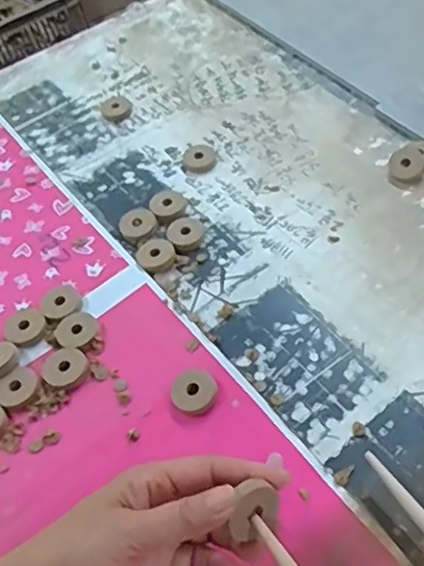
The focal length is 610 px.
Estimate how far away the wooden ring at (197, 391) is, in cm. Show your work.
Edges: (169, 391), (218, 391)
Real span ≈ 3.8 cm
Span in pixels = 218 − 169 = 49 px
Distance from the camera = focal length × real span ÷ span in pixels = 610 × 3.8 ÷ 49 = 47.3 cm
